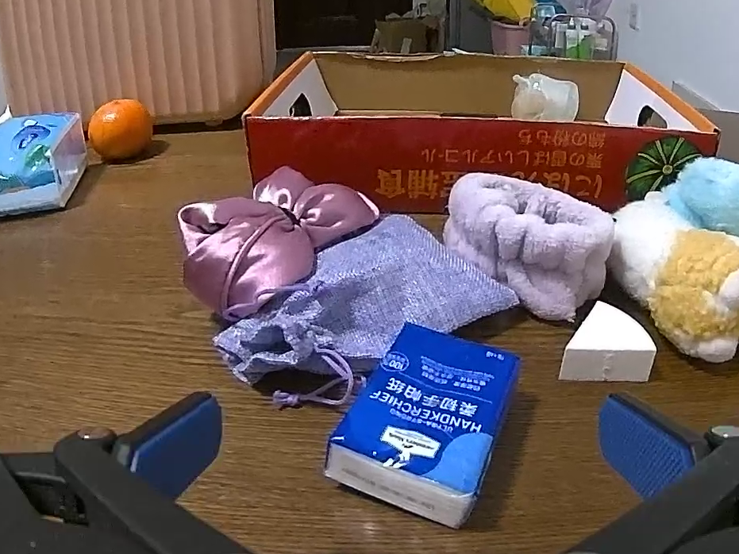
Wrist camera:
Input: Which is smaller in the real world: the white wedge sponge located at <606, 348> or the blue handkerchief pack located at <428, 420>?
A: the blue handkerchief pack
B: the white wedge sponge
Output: B
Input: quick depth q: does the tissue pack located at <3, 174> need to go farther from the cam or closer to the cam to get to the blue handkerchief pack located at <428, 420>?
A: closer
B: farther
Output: A
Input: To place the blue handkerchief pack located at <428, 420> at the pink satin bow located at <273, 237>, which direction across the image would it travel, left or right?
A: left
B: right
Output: A
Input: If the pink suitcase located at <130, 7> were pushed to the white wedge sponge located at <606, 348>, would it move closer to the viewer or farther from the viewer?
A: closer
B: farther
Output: A
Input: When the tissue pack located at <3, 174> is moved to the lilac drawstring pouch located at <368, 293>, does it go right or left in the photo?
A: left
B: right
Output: B
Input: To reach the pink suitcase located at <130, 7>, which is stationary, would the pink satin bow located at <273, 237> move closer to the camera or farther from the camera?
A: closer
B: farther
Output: B
